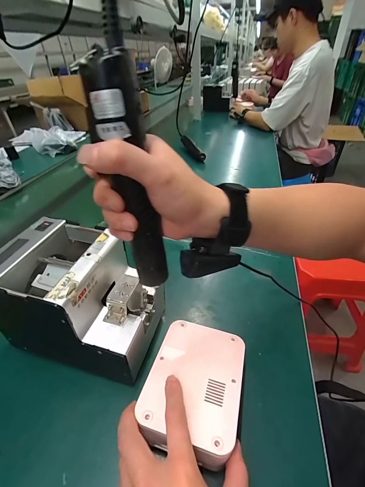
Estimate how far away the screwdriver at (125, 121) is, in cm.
20.8
